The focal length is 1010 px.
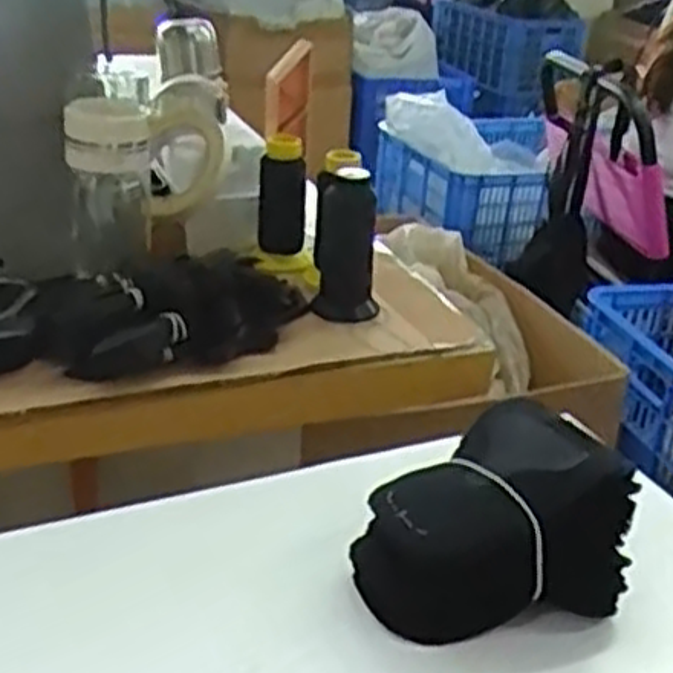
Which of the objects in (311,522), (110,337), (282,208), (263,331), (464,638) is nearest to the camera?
(464,638)

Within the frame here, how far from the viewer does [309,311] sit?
2.836 feet

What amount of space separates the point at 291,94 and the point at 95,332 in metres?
0.354

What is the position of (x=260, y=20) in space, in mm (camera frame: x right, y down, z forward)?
(-202, -846, 2753)

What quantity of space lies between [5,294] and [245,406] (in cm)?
24.0

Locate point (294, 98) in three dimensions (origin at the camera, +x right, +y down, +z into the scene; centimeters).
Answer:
(-4.1, -23.1, 99.6)

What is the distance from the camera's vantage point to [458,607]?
0.550 meters

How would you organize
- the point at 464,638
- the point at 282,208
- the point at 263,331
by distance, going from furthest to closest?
the point at 282,208, the point at 263,331, the point at 464,638

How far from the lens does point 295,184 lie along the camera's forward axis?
3.161 feet

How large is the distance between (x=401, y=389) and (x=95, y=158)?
11.83 inches

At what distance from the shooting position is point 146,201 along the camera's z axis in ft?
2.866

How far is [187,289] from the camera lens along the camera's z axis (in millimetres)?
749

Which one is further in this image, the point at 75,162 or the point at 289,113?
the point at 289,113

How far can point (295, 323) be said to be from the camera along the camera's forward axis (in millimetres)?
845

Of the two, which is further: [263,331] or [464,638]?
[263,331]

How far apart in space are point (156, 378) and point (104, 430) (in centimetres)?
5.4

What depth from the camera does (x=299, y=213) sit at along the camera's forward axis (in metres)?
0.991

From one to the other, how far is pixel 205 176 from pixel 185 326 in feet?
0.700

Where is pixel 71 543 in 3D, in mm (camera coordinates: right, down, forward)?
(-154, 121, 590)

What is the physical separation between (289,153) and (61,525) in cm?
43.7

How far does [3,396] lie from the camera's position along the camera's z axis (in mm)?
723

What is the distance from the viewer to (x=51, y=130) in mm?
862
